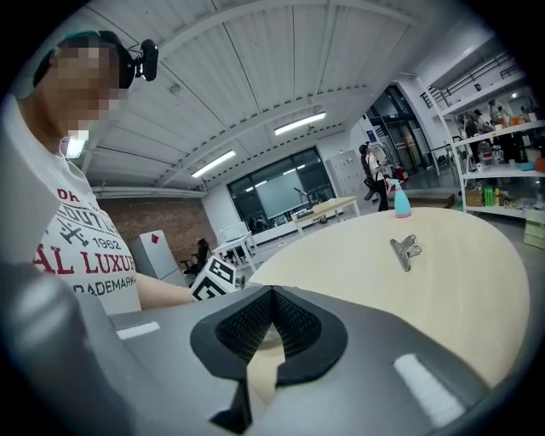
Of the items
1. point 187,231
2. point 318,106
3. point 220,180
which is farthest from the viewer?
point 220,180

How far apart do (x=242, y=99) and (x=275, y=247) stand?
3.13 metres

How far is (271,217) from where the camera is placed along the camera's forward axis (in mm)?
4091

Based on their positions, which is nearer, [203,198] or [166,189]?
[166,189]

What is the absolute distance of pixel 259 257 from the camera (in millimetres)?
2948

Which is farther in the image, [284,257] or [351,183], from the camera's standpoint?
[351,183]

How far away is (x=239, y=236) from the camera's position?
2172mm

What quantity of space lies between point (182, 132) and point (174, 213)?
2087 millimetres

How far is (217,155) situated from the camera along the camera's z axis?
106.96 inches

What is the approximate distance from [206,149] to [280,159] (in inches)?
89.70

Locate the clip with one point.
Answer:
(404, 249)

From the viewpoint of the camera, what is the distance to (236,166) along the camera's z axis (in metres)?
3.74

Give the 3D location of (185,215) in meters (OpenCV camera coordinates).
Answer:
(-2.451, -0.054, 3.170)

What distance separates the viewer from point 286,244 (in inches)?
123.02

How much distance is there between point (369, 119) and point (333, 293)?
5.39 meters

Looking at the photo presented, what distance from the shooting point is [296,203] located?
3.96 metres

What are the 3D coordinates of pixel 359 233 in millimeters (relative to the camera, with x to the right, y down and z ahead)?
(421, 78, 556)

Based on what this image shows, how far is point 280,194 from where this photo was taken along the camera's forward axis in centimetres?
395.7
